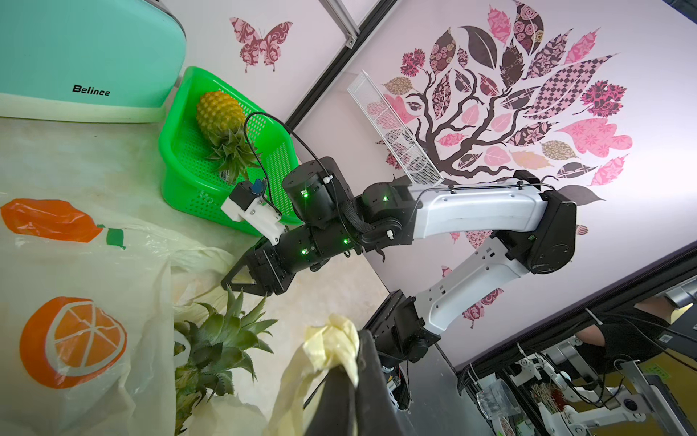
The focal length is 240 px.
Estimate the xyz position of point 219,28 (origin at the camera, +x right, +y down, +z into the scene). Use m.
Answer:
(-0.330, -0.422, 0.610)

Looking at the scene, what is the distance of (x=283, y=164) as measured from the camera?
630mm

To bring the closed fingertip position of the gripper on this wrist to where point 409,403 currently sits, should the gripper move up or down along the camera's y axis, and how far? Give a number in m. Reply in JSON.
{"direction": "down", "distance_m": 0.332}

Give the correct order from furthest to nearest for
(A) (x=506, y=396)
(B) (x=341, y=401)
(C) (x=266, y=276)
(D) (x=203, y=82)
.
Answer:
(A) (x=506, y=396), (D) (x=203, y=82), (C) (x=266, y=276), (B) (x=341, y=401)

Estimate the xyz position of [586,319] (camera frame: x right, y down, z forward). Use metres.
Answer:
(0.585, 0.259, 0.605)

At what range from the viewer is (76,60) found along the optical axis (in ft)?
1.01

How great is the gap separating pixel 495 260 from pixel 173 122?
539mm

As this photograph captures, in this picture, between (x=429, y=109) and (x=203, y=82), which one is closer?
(x=203, y=82)

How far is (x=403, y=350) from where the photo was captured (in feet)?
1.51

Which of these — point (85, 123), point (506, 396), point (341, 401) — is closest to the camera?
point (341, 401)

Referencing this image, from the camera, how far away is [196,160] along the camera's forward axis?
49.8 centimetres

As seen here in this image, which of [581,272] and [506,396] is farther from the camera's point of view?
[506,396]

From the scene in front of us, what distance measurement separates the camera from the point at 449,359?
77.9 cm

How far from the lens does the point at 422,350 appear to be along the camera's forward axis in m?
0.45

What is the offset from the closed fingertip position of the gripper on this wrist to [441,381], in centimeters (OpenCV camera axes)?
(24.7, 39.1, 57.2)

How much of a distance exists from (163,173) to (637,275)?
1031 mm

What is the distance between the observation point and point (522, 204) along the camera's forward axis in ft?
1.07

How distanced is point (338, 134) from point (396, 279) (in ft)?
1.77

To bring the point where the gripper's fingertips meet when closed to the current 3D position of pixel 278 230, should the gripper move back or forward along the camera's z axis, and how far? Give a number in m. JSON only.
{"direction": "forward", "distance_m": 0.250}

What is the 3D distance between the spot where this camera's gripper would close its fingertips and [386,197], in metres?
0.23

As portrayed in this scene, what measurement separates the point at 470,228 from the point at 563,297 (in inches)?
21.26

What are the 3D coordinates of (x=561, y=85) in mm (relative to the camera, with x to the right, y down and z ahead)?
(554, -304, 640)

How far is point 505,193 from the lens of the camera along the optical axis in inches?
12.98

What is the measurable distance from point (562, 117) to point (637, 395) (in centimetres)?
69.2

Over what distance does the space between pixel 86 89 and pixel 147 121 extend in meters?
0.11

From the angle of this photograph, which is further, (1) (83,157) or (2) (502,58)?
(2) (502,58)

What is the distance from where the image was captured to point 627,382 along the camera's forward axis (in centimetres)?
63.7
